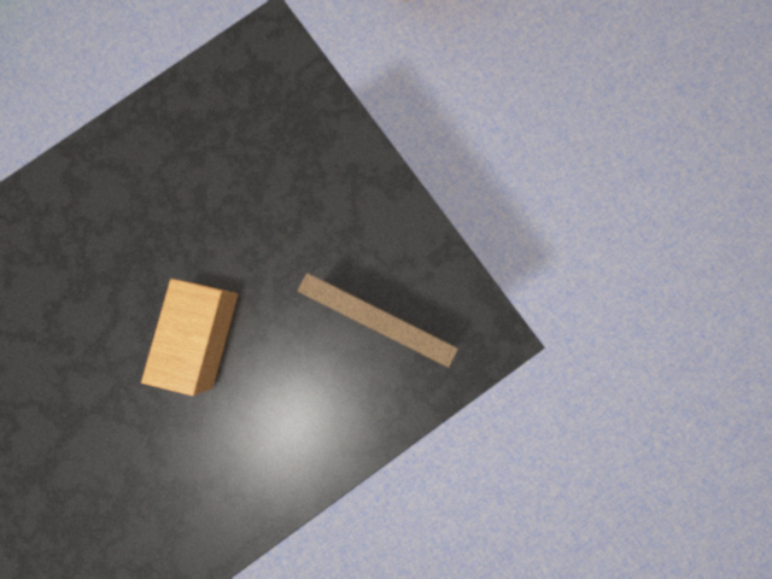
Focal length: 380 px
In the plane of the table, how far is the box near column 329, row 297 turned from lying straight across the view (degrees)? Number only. 27
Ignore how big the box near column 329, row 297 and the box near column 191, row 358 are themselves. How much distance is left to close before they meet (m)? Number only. 0.11
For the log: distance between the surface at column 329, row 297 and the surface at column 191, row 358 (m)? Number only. 0.20
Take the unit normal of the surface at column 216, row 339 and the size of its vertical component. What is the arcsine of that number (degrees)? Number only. 0
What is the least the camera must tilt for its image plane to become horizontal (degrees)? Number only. 5
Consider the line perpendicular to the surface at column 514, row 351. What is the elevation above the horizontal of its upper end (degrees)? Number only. 90
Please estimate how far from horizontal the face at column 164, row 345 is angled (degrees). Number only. 0
